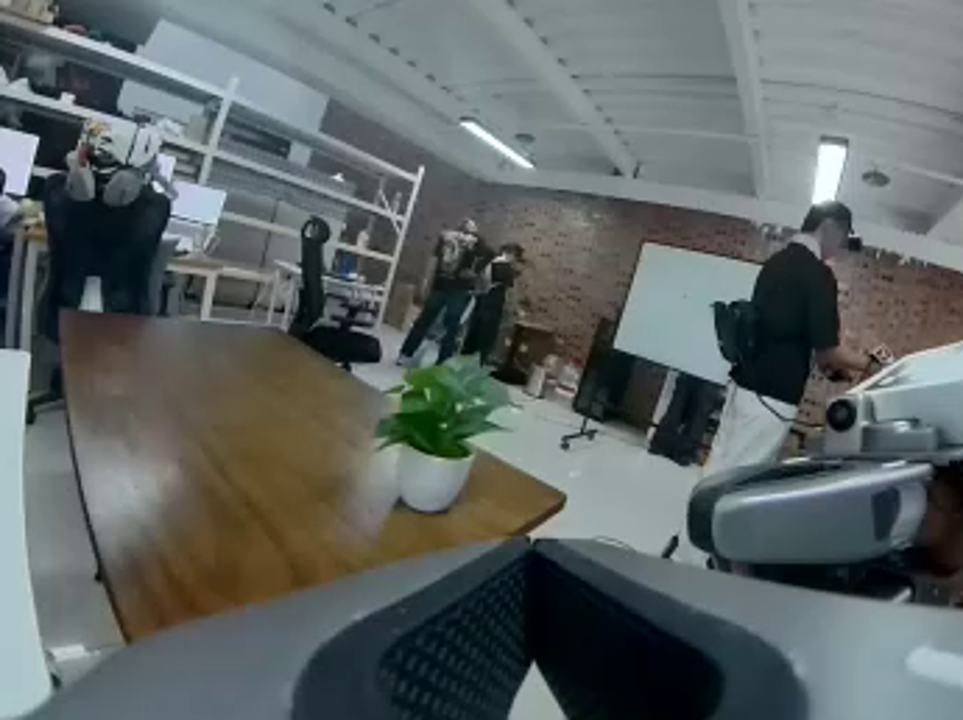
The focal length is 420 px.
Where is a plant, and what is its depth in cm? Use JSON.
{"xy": [448, 403], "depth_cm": 48.0}
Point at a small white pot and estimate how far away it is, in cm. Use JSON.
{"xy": [431, 481], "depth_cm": 49.6}
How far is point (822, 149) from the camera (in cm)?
225.7
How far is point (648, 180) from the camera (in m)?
4.668
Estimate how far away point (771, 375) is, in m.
1.490
